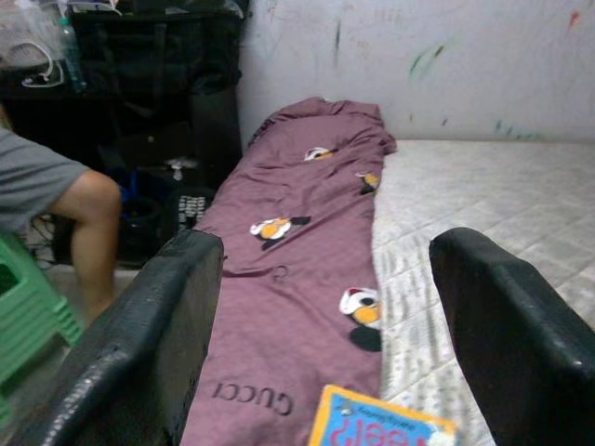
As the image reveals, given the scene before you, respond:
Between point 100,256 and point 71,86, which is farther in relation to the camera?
point 71,86

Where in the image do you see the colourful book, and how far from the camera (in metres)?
[376, 423], 0.448 metres

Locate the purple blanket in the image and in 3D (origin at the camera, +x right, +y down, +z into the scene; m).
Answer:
[279, 269], at (-0.036, 0.092, 0.706)

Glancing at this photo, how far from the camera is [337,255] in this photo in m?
0.739

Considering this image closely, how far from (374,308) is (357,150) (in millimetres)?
678

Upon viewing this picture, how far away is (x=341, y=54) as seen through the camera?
134.4 cm

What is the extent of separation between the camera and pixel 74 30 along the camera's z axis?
1.090m

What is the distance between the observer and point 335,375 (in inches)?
19.81

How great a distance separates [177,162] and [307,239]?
2.191 feet

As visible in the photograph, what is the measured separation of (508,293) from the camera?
0.226ft

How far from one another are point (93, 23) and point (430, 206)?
105.0 centimetres

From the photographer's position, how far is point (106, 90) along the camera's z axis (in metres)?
1.146

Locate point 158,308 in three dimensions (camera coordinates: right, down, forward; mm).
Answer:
(-23, 15, 64)

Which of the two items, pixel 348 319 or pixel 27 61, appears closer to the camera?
pixel 348 319

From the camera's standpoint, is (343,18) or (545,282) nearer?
(545,282)

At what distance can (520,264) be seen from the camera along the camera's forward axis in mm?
75

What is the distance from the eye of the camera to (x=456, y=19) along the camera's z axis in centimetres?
123.5

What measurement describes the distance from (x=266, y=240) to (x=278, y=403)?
42.3 cm

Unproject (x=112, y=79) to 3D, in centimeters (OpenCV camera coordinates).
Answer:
(-54.8, -41.5, 111.7)
